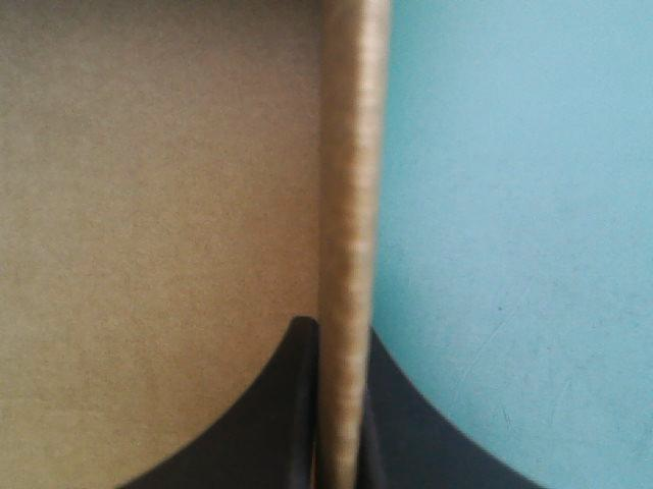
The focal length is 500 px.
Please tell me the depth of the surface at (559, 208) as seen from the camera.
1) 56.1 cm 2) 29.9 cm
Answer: 2
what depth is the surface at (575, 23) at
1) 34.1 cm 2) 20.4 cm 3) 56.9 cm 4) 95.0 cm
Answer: 1
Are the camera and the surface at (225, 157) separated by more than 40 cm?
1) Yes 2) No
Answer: 2
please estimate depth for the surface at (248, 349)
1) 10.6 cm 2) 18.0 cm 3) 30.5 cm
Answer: 2
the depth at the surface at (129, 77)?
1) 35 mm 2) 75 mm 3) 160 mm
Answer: 3
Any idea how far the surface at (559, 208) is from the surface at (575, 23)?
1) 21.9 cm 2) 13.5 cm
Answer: 2
